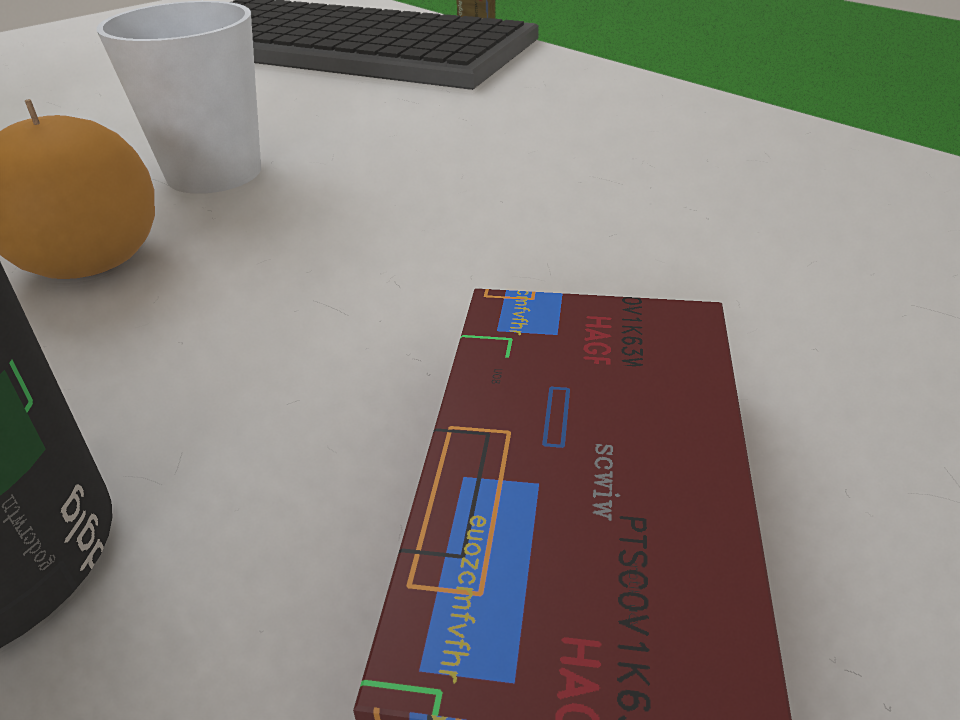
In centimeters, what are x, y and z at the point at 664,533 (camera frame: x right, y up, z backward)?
(4.6, -4.3, -19.2)

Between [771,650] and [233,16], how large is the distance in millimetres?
414

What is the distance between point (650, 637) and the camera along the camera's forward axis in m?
0.170

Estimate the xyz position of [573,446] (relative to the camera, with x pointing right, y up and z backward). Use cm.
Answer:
(2.6, -2.4, -21.7)

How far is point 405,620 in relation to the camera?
17.5 centimetres

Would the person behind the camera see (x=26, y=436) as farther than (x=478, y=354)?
No

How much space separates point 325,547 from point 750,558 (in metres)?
0.123

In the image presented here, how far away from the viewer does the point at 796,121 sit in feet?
1.618

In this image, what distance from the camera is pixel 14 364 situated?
19.1 centimetres

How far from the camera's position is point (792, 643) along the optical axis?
20.7 centimetres

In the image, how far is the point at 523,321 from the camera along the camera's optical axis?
26.6 cm

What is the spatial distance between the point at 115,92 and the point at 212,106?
22.6 centimetres

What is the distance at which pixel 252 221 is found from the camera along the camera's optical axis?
1.337 feet

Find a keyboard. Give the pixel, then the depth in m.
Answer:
[385, 42], 0.598 m

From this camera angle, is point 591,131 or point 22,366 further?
point 591,131

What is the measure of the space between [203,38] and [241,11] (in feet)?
0.164

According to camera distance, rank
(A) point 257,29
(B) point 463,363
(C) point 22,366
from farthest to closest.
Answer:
(A) point 257,29, (B) point 463,363, (C) point 22,366

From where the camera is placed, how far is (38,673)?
207 millimetres
